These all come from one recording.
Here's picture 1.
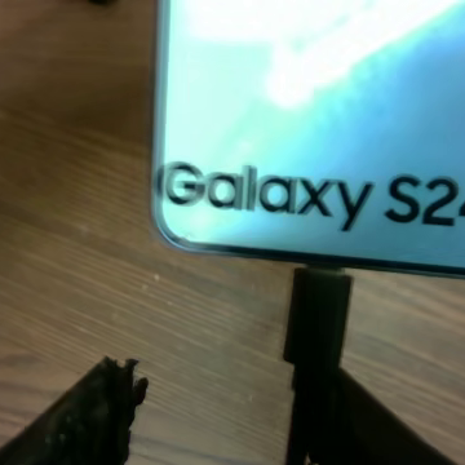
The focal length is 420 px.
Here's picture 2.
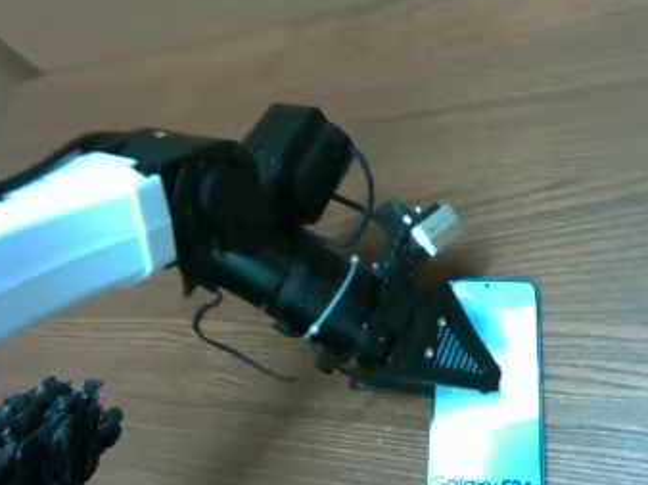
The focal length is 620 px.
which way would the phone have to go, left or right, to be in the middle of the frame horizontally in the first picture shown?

Left.

